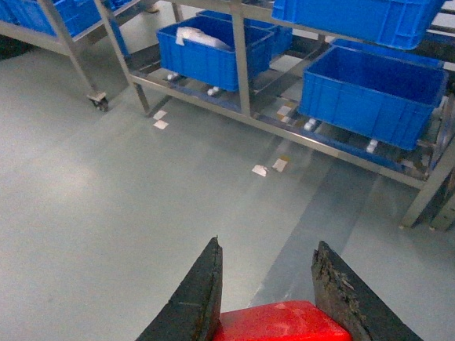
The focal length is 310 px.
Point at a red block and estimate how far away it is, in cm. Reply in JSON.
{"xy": [286, 329], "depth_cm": 7.7}
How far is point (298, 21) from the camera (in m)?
0.69
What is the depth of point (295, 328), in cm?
7.8
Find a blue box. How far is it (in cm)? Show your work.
Location: (380, 98)
Edges: (303, 82), (431, 111)
Apparent size = √((431 - 303)² + (111 - 82)²) = 131 px
Physical size ≈ 40.7 cm
Depth = focal length · physical size / apparent size = 310 · 40.7 / 131 = 96.3 cm
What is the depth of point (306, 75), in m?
1.07
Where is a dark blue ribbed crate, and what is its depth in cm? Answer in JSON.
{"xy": [208, 64], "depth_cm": 127.7}
